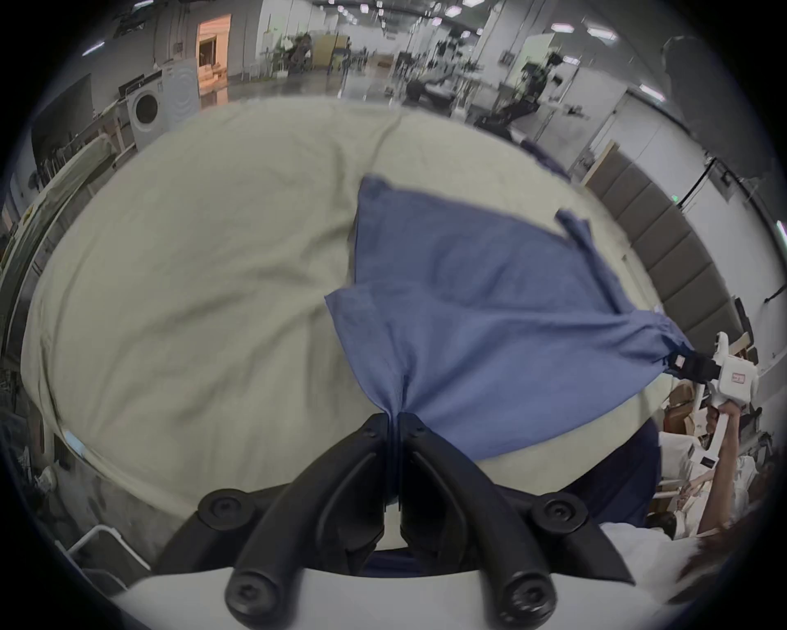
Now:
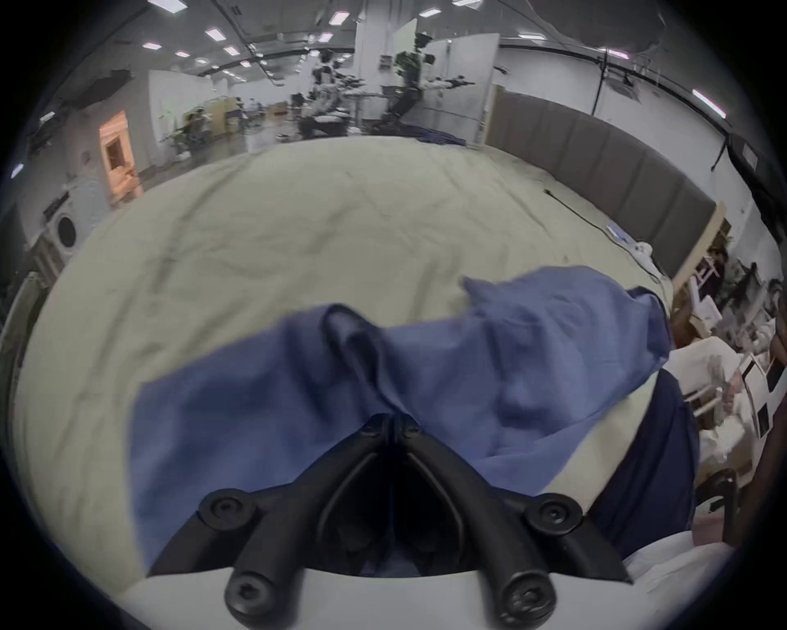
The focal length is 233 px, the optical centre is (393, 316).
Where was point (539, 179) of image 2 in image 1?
[621, 243]
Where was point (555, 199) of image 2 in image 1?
[626, 265]
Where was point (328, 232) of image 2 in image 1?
[509, 233]
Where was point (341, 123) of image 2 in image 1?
[448, 99]
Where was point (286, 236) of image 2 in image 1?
[483, 221]
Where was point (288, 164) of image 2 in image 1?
[446, 142]
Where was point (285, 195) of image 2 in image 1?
[464, 179]
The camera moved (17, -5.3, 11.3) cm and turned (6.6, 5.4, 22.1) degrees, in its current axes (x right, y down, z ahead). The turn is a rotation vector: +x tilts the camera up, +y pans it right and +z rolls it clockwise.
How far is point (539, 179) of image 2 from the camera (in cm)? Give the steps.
Same point in image 1: (621, 243)
Lens distortion: too large to triangulate
Depth ≈ 55.3 cm
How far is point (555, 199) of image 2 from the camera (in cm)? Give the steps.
Same point in image 1: (626, 265)
Lens distortion: too large to triangulate
Depth ≈ 45.3 cm
